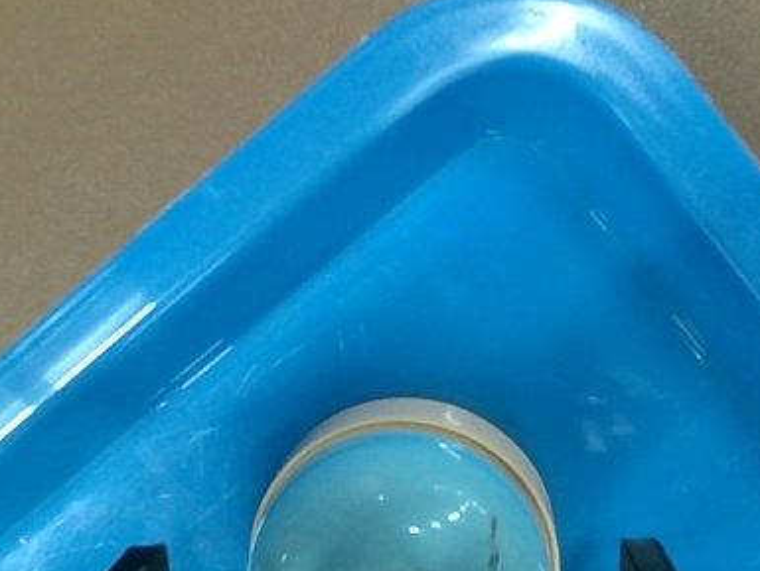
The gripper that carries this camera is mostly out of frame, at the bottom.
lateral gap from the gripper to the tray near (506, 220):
Right 2.3 cm
